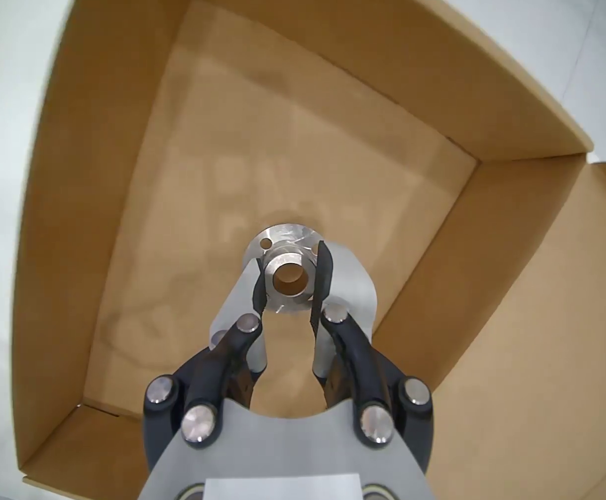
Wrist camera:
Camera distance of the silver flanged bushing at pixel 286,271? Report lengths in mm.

129

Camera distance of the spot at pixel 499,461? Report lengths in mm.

133

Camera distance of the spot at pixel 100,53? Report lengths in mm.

80

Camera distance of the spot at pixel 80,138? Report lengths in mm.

90

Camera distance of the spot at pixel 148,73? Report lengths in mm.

107

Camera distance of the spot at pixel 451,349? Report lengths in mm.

122

